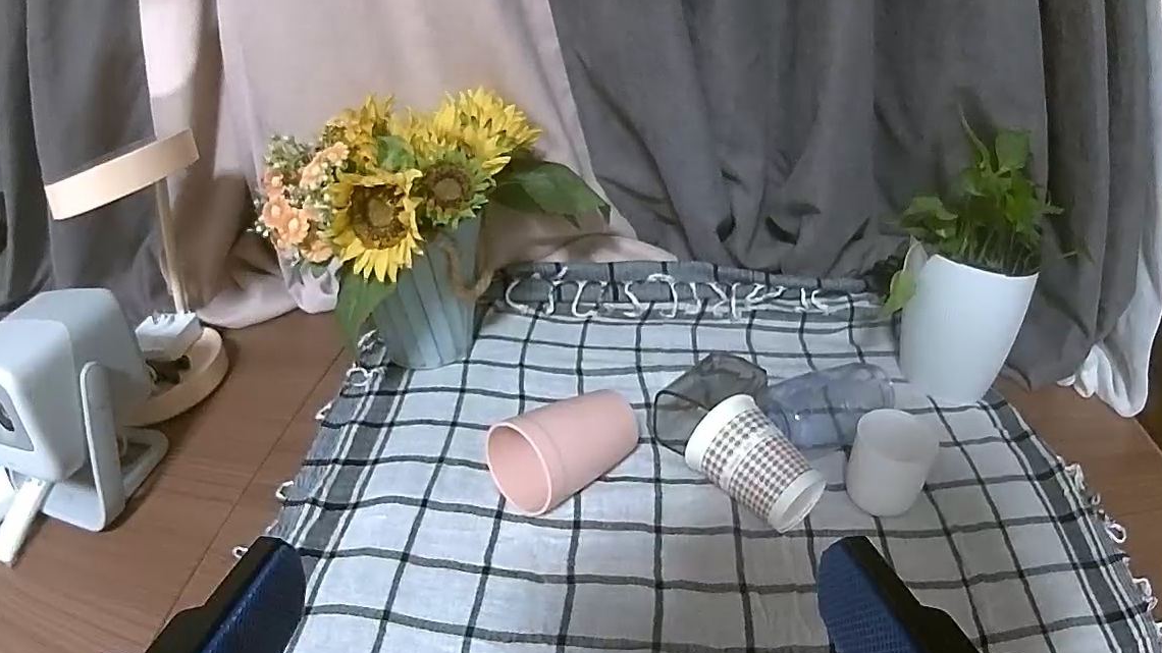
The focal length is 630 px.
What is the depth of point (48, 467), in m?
0.38
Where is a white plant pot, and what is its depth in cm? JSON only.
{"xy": [961, 318], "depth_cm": 48.8}
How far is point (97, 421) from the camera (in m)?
0.42
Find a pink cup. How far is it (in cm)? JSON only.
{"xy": [547, 451], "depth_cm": 42.4}
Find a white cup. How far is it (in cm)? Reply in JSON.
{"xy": [893, 455], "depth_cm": 40.2}
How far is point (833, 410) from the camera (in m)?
0.47
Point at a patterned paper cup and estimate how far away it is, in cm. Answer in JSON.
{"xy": [734, 446], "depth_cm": 43.6}
